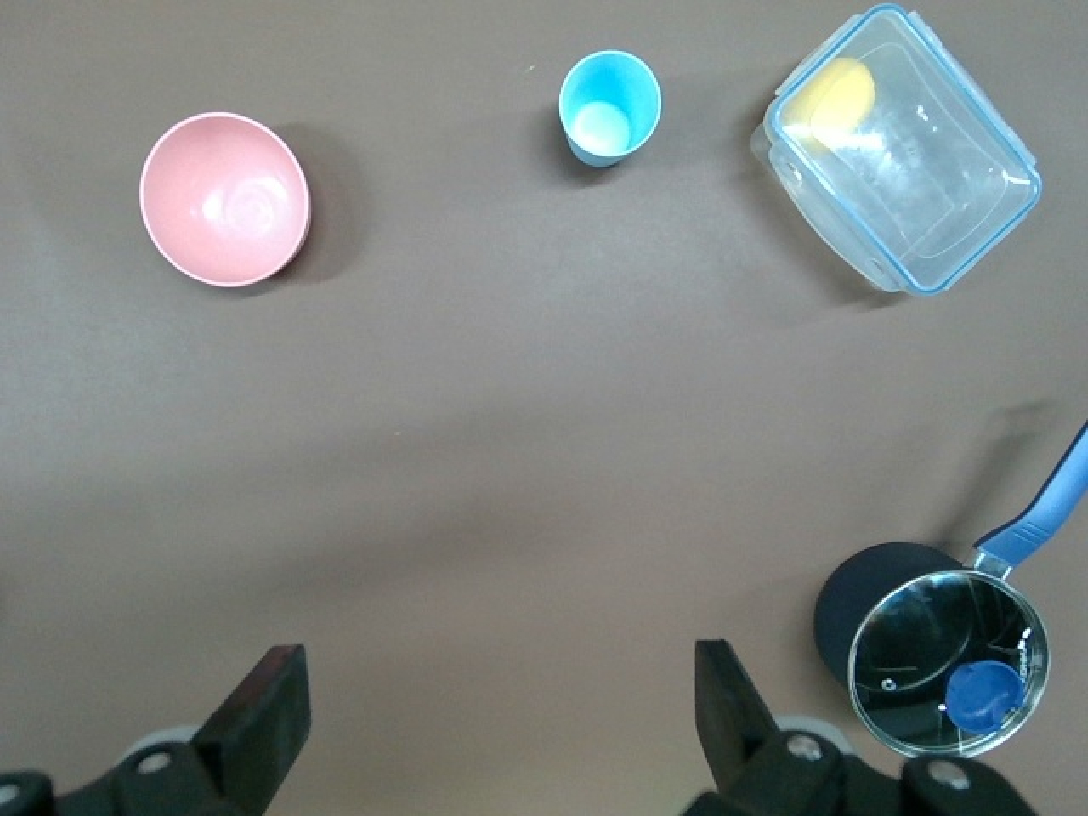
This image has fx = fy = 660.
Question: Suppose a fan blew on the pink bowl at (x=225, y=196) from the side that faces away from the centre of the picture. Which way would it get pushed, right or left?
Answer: Right

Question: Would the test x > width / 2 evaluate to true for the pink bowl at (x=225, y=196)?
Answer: No

